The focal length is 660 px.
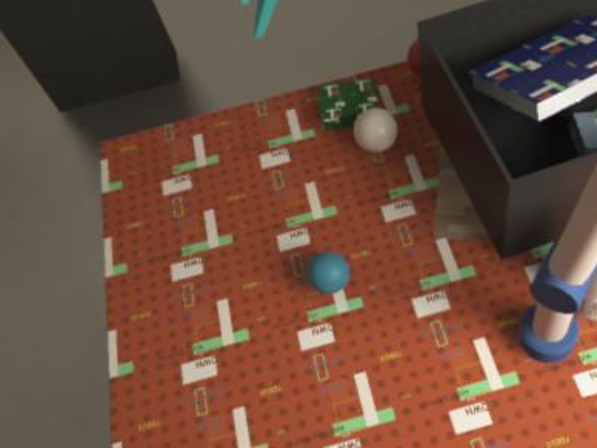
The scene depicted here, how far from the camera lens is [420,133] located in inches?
39.91

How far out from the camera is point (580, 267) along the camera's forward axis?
603 mm

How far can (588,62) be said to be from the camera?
2.695 feet

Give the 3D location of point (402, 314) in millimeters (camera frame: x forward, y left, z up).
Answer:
(855, -135, -118)

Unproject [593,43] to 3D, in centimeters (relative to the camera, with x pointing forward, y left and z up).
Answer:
(85.6, -39.3, 24.1)

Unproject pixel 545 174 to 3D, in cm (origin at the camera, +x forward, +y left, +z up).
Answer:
(73.1, -28.0, 5.6)

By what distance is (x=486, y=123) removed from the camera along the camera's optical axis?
995 millimetres

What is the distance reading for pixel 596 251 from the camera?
22.65 inches

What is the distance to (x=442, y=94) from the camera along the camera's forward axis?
89.4cm

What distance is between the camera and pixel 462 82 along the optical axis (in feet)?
3.313

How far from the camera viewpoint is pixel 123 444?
837mm

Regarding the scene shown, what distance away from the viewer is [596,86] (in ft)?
2.647
